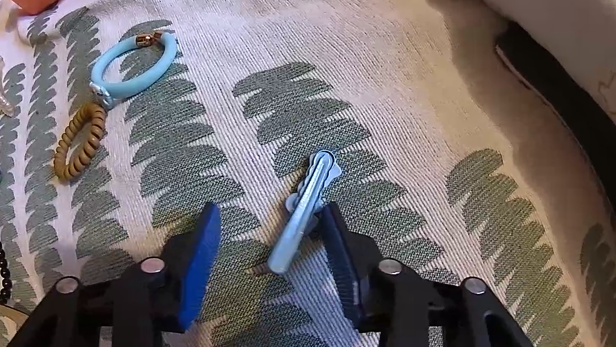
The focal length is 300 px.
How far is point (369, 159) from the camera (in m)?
0.134
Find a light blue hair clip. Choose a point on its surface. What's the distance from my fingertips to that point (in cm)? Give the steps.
Where the fingertips would meet: pixel (272, 217), depth ≈ 12.9 cm
Light blue hair clip: pixel (305, 208), depth ≈ 12.2 cm
Forward = object depth - fingertip depth = 12.2 - 12.9 = -0.7 cm
Right of the fingertips ≈ 1.4 cm
Down from the fingertips ≈ -0.6 cm
Straight-line distance = √(forward² + right² + down²) = √((-0.7)² + 1.4² + (-0.6)²) = 1.7 cm
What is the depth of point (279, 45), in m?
0.174
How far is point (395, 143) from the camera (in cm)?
13.6
